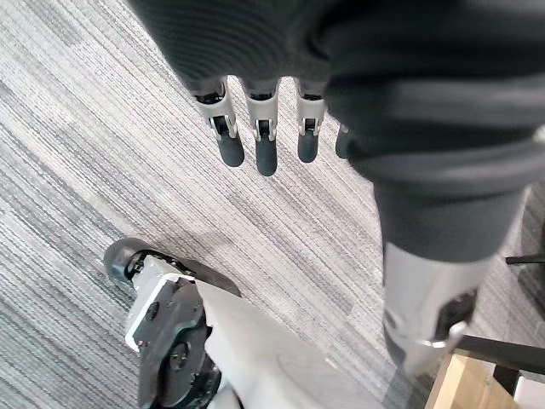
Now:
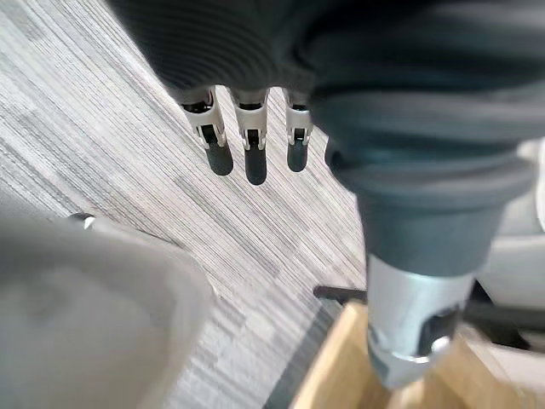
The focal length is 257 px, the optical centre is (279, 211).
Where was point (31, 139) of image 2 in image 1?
[70, 156]
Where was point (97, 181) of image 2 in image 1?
[143, 202]
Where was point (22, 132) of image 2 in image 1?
[59, 148]
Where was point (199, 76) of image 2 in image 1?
on the gripper
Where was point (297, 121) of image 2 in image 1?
moved
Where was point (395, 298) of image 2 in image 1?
on the gripper
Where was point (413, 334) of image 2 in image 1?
on the gripper
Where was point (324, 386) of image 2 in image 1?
out of view
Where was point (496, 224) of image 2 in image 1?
on the gripper
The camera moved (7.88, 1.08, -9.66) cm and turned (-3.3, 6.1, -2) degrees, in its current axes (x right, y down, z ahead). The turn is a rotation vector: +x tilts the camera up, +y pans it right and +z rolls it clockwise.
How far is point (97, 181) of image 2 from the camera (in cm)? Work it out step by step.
In image 1: (143, 202)
Lens distortion: small
Without the rotation = (143, 202) rotated by (3.3, -6.1, 2) degrees = (106, 180)
Parallax in x = 106 - 97 = 9 px, too small to triangulate
Depth ≈ 44.5 cm
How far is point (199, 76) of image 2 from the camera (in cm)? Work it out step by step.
In image 1: it moves with the camera, so can't triangulate
Depth ≈ 7.6 cm
